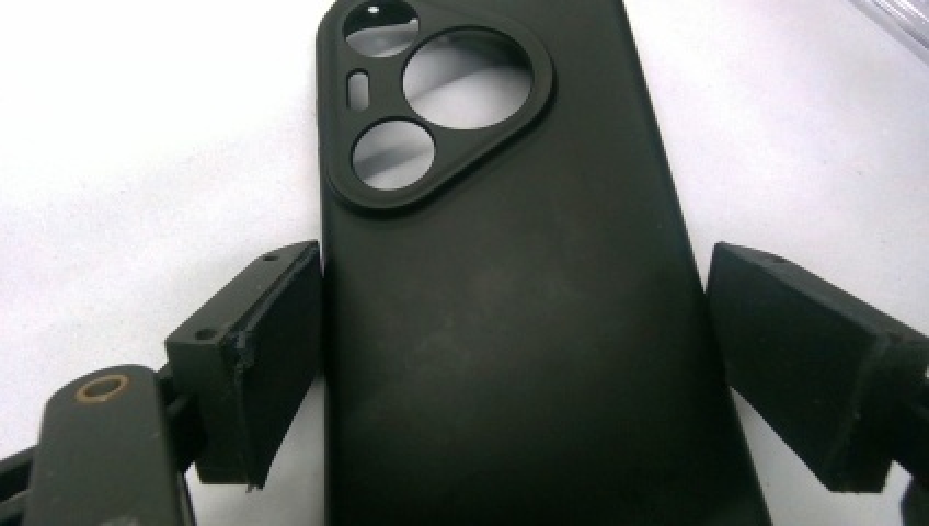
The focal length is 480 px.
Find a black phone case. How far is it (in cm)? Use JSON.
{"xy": [531, 402], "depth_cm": 8.3}
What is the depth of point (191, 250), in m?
0.106
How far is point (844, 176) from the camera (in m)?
0.112
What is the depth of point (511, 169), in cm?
9.6
